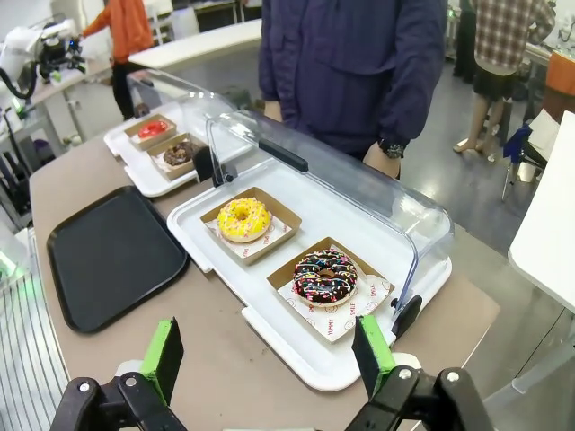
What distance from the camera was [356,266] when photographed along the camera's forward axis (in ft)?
1.57

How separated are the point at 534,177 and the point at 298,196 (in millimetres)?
2356

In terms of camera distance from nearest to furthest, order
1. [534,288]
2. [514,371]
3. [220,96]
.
[220,96] → [514,371] → [534,288]

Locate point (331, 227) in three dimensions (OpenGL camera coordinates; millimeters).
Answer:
(78, -10, -582)

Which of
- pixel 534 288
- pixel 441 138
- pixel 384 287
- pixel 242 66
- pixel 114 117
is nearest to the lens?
pixel 384 287

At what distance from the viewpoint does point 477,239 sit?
166.7cm

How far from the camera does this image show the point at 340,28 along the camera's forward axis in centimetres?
58.8

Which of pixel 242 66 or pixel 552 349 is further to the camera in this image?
pixel 242 66

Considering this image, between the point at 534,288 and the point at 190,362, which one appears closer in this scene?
the point at 190,362

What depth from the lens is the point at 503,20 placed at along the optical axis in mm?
1390

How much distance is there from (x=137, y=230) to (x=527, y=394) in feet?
5.20

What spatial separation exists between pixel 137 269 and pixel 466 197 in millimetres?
2042

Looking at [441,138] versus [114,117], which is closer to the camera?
[441,138]

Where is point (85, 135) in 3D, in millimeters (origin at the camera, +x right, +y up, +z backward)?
(-1948, 841, -2632)

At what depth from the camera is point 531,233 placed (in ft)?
1.75

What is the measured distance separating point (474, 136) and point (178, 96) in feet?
7.64

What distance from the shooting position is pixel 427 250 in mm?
327

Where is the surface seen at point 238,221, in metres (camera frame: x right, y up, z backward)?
(-0.086, 0.002, -0.560)

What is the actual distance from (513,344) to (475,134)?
1.65 m

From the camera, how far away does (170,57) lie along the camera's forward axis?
1544mm

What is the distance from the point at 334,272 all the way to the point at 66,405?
41.5 cm

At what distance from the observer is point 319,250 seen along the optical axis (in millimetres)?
516

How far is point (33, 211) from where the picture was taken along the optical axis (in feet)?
2.28
